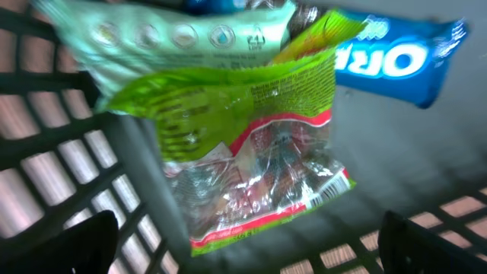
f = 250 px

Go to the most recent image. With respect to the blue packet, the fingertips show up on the left side of the frame.
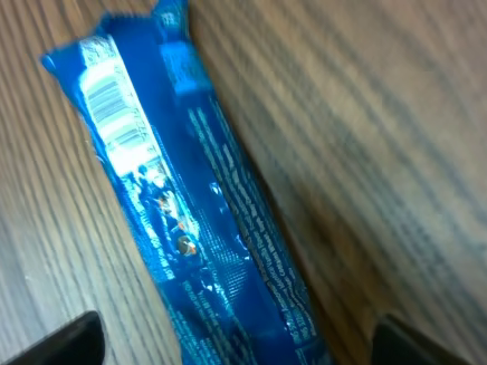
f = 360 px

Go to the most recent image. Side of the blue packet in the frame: left.
